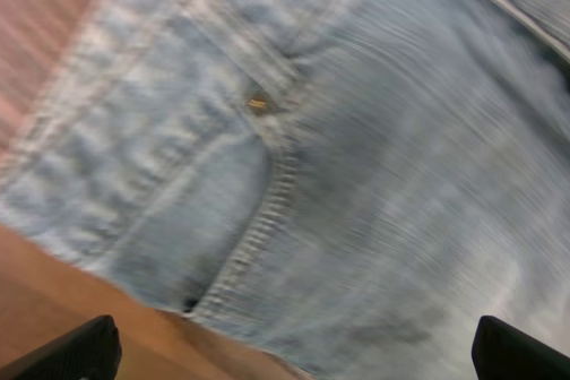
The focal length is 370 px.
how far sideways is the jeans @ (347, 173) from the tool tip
right by 2.3 cm

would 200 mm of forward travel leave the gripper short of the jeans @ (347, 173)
no

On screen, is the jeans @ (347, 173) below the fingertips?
no

